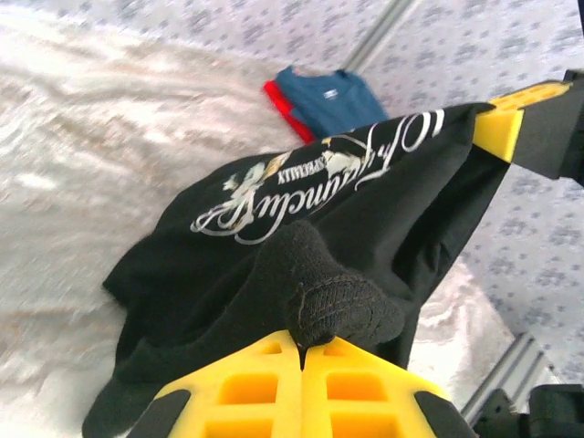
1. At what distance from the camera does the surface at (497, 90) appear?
The surface at (497, 90) sits about 69.8 centimeters away.
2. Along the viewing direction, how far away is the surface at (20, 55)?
Somewhere near 42.1 centimeters.
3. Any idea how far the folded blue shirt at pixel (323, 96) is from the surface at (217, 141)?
25.3 centimeters
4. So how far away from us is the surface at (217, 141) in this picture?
Maybe 52.5 centimeters.
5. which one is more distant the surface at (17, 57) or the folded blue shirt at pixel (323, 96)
The folded blue shirt at pixel (323, 96) sits farther back.
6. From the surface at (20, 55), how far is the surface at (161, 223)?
Best guess: 27.0 centimeters.
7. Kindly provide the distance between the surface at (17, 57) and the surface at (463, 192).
It's about 50.6 centimeters.
